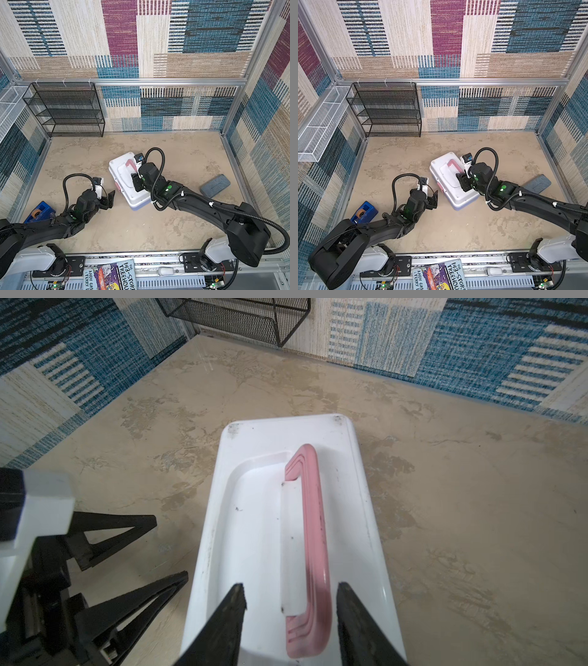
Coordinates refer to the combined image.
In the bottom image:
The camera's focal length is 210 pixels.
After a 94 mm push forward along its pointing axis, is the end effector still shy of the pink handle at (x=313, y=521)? Nope.
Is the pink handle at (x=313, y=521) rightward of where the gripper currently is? Yep.
